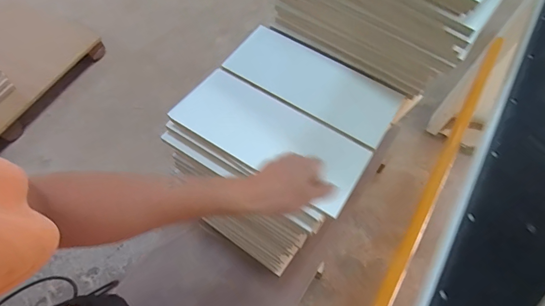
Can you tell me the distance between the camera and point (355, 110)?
91.5 centimetres

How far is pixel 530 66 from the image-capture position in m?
0.646

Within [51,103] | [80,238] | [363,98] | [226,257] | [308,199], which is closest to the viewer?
[80,238]

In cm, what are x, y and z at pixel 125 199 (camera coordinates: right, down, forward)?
(-15.2, 4.8, 35.5)

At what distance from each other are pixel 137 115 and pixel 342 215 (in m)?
1.198

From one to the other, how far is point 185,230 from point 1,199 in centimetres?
112.6

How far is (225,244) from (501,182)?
94.9cm

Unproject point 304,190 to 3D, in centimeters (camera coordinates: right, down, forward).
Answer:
(4.3, 5.0, 45.5)

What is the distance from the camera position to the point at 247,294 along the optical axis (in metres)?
1.239

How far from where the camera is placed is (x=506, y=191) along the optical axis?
51.9 centimetres

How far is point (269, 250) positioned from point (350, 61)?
64.5 centimetres

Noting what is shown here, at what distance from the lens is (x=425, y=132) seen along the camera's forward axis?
5.639 ft

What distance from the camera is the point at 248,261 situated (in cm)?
125.2

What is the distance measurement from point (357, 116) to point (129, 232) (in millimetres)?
692

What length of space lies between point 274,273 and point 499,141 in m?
0.900

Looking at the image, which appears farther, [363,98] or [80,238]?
[363,98]

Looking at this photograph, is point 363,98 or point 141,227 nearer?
point 141,227

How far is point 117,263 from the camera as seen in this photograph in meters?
1.393

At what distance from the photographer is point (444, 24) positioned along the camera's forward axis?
592 millimetres

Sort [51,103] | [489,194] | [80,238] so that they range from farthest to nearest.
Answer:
[51,103]
[489,194]
[80,238]

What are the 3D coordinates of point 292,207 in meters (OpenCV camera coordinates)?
(0.026, 0.072, 0.453)

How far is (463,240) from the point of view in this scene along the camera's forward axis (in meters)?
0.495

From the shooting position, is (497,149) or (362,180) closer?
(497,149)
